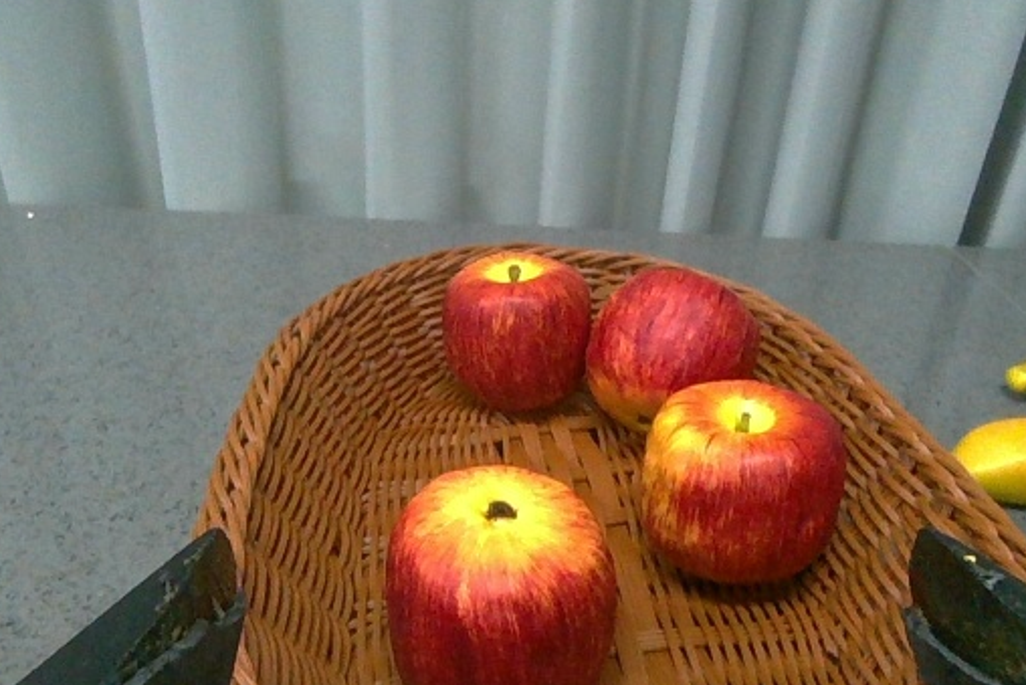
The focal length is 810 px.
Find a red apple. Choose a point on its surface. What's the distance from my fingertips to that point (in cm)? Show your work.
Where the fingertips would meet: at (556, 541), depth ≈ 10.2 cm
Red apple: at (501, 580), depth ≈ 21.0 cm
Forward = object depth - fingertip depth = 21.0 - 10.2 = 10.8 cm
Right of the fingertips ≈ -0.5 cm
Down from the fingertips ≈ 3.3 cm
Total distance = √(forward² + right² + down²) = √(10.8² + (-0.5)² + 3.3²) = 11.3 cm
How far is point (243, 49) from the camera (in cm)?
61.1
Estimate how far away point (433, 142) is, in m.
0.638
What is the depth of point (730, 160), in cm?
65.8
